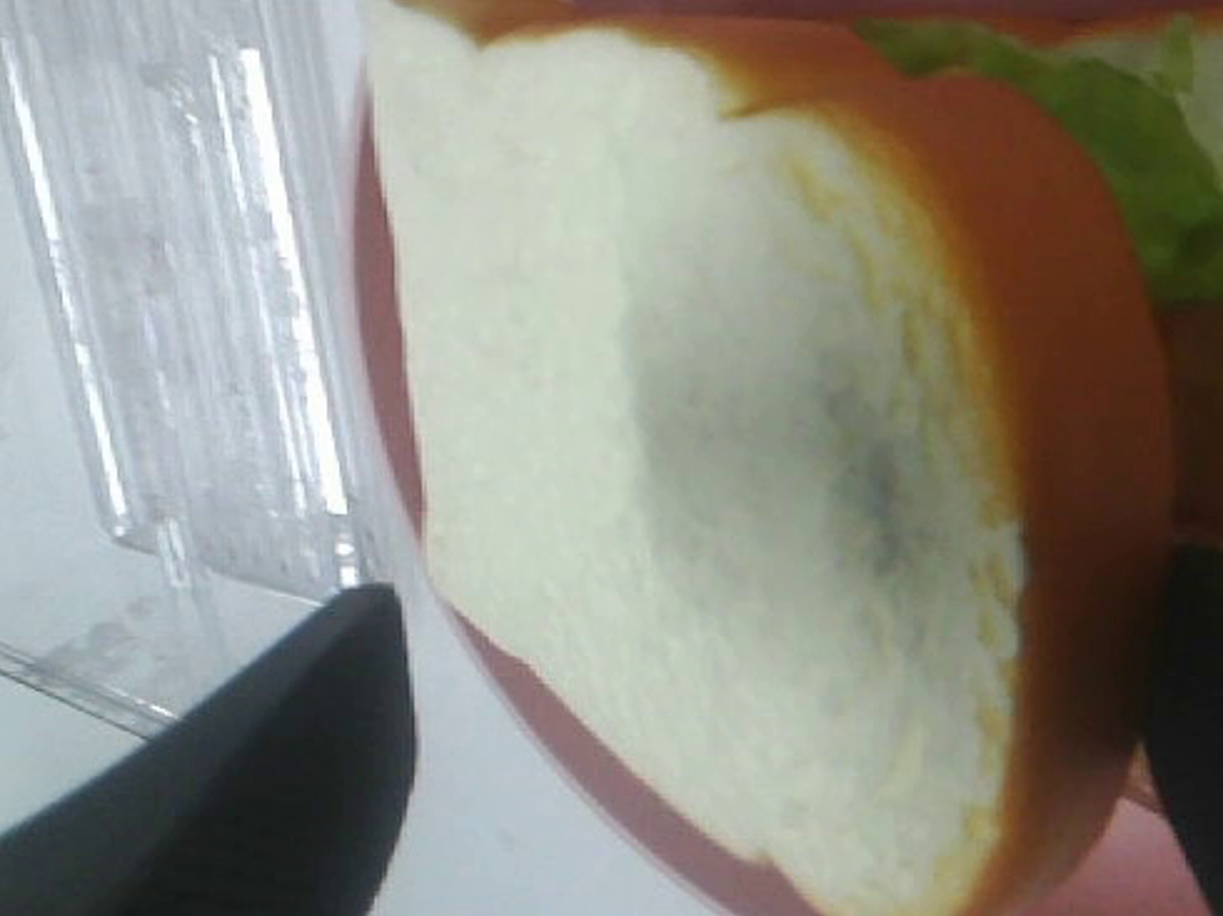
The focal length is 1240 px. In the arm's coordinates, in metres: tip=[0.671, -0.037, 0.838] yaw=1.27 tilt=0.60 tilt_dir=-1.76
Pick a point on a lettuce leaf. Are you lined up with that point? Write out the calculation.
Lettuce leaf: at (1206, 233)
Going straight down, the gripper lands at: (756, 656)
Gap right in the picture ≈ 0.021 m
Gap up in the picture ≈ 0.030 m
Picture right, in the arm's axes = (cos(yaw), sin(yaw)) = (cos(1.27), sin(1.27)) = (0.296, 0.955)
Picture up, in the arm's axes = (-sin(yaw), cos(yaw)) = (-0.955, 0.296)
Move = gap right × picture right + gap up × picture up = 0.021 × (0.296, 0.955) + 0.030 × (-0.955, 0.296) = (-0.022, 0.029) m
Target = tip + move = (0.671, -0.037) + (-0.022, 0.029) = (0.649, -0.008) m
Distance to move = √((-0.022)² + 0.029²) = 0.036 m
Lined up (within 0.02 m)? 0.036 ≥ 0.02, so no
